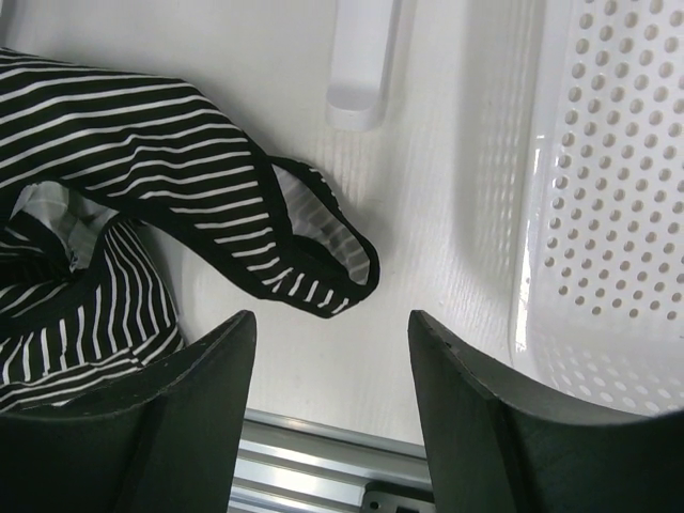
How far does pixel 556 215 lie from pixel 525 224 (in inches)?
0.71

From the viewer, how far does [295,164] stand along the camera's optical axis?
0.25 metres

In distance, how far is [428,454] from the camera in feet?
0.39

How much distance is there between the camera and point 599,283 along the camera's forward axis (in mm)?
255

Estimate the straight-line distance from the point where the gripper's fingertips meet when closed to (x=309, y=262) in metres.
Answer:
0.09

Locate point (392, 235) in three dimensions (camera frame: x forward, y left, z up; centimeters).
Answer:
(27.0, -3.3, 1.6)

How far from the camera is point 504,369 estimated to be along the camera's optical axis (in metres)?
0.09

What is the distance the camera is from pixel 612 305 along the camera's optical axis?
25.8 cm

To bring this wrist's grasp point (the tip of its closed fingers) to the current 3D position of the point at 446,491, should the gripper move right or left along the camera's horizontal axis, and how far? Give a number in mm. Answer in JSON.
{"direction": "right", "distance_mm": 29}

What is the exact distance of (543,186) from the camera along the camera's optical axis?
0.24m

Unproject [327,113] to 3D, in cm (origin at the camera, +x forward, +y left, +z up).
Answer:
(23.4, 0.8, 8.2)

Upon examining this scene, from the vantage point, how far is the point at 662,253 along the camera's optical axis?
0.24 metres

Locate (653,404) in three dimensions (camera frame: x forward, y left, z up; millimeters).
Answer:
(271, -204, -95)

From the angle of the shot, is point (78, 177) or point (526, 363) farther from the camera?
point (526, 363)

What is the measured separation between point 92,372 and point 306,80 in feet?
0.75

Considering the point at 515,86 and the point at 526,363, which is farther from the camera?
the point at 526,363

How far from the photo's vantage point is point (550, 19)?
0.22m

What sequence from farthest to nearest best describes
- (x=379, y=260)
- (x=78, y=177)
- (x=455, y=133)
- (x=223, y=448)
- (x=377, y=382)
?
(x=377, y=382)
(x=379, y=260)
(x=455, y=133)
(x=78, y=177)
(x=223, y=448)

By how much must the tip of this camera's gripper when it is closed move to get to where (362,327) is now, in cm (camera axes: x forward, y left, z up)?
(14.3, -1.8, -2.7)

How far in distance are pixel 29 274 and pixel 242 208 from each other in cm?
13.5

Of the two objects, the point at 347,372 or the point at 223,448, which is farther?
the point at 347,372

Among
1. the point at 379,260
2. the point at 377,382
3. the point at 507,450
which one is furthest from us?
the point at 377,382

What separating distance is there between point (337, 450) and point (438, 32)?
29.8 cm

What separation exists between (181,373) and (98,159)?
7.24 inches

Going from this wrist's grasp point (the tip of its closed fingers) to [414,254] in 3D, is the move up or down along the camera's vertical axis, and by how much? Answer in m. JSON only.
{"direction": "up", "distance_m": 0.023}

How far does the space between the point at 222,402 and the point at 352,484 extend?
271 mm

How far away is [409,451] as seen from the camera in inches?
12.42
